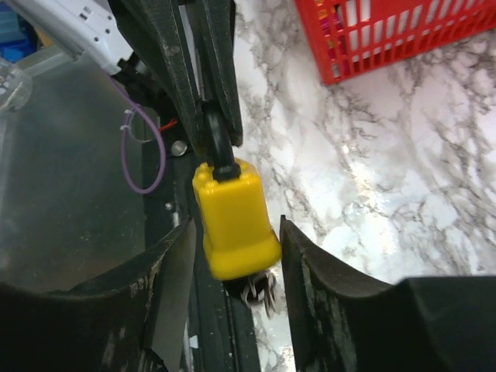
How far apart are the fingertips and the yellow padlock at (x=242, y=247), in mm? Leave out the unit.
41
